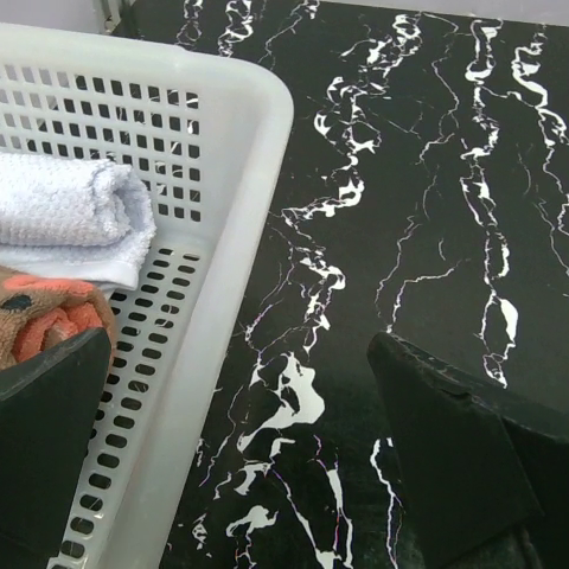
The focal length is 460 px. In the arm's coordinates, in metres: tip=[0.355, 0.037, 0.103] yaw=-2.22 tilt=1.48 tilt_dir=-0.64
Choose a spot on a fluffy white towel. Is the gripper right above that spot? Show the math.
Fluffy white towel: pixel (45, 216)
Spot straight below the gripper: (245, 439)
Error right in the image ~ -0.101 m
Error up in the image ~ 0.094 m
Image right, in the arm's axes = (cos(yaw), sin(yaw)) = (cos(-2.22), sin(-2.22)) = (-0.605, -0.797)
Image up, in the arm's axes = (-sin(yaw), cos(yaw)) = (0.797, -0.605)
Move = error right * image right + error up * image up = -0.101 * (-0.605, -0.797) + 0.094 * (0.797, -0.605) = (0.136, 0.024) m
New position = tip + move = (0.355, 0.037) + (0.136, 0.024) = (0.491, 0.061) m
Distance to move = sqrt(0.136**2 + 0.024**2) = 0.138 m
Lined up (within 0.02 m)? 0.138 >= 0.02, so no
